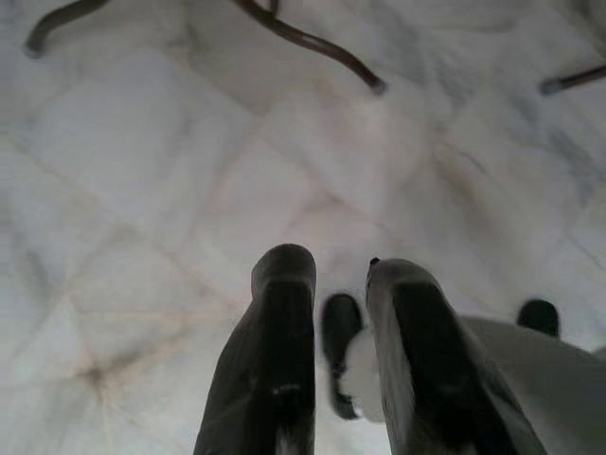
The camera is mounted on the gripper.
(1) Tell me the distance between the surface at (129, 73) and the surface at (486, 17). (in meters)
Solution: 0.773
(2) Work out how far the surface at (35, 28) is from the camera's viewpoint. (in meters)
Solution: 0.812
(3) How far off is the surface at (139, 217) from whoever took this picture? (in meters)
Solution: 0.697
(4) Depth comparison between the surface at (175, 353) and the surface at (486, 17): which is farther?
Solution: surface at (486, 17)
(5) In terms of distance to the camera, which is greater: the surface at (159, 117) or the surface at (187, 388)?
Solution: surface at (159, 117)
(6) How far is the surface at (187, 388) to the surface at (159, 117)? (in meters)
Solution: 0.506
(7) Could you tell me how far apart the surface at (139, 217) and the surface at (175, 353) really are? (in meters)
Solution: 0.245
